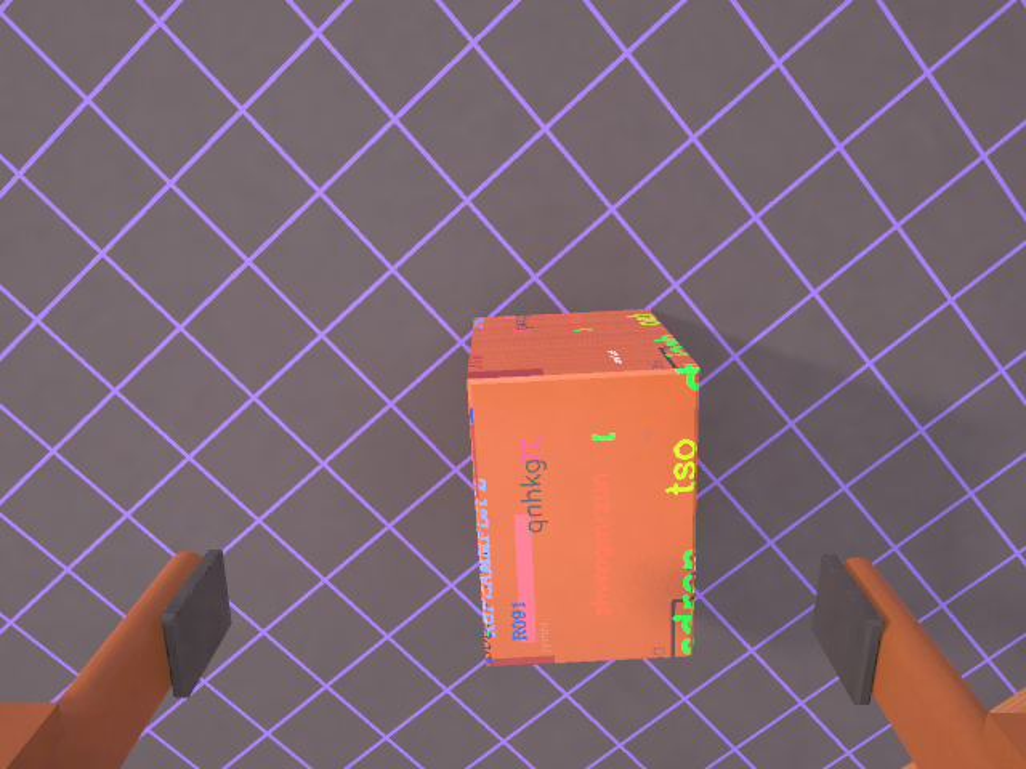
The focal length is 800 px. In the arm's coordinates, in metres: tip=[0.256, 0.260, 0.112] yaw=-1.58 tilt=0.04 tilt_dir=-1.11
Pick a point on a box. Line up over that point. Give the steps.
Box: at (584, 486)
Spot straight below the gripper: (513, 462)
Error right in the image ≈ 0.013 m
Error up in the image ≈ -0.005 m
Image right, in the arm's axes = (cos(yaw), sin(yaw)) = (cos(-1.58), sin(-1.58)) = (-0.009, -1.000)
Image up, in the arm's axes = (-sin(yaw), cos(yaw)) = (1.000, -0.009)
Move = error right × image right + error up × image up = 0.013 × (-0.009, -1.000) + (-0.005) × (1.000, -0.009) = (-0.005, -0.013) m
Target = tip + move = (0.256, 0.260) + (-0.005, -0.013) = (0.251, 0.247) m
Distance to move = √((-0.005)² + (-0.013)²) = 0.014 m
Lined up before moving (within 0.02 m)? 0.014 < 0.02, so yes
